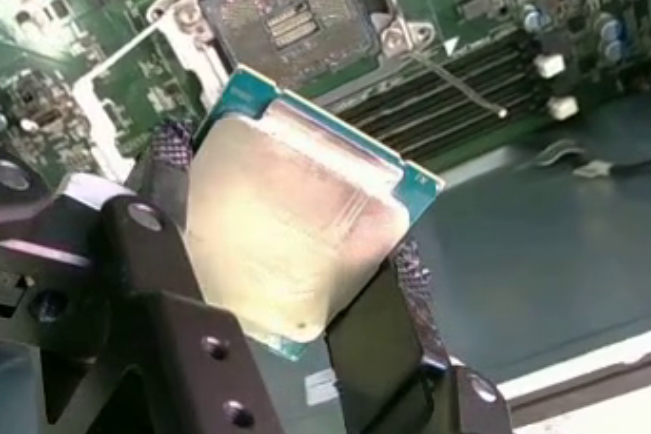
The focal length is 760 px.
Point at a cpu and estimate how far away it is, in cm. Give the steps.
Pixel: (299, 221)
Edges: (190, 164), (374, 274)
Span in pixels = sqrt((374 - 190)^2 + (274 - 164)^2) = 214 px
Physical span ≈ 4.2 cm
Distance = focal length * physical span / span in pixels = 760 * 4.2 / 214 = 14.9 cm
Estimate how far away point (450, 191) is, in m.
0.337
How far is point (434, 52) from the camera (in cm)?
31.4
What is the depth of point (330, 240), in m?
0.144
